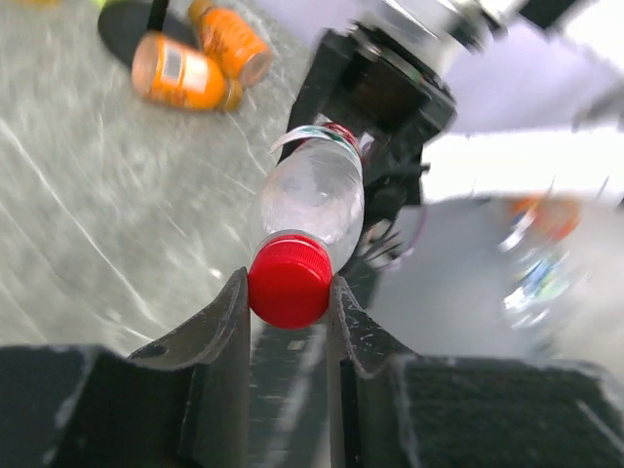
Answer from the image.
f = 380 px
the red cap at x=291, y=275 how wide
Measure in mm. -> 28 millimeters
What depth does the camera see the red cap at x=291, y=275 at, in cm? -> 13.0 centimeters
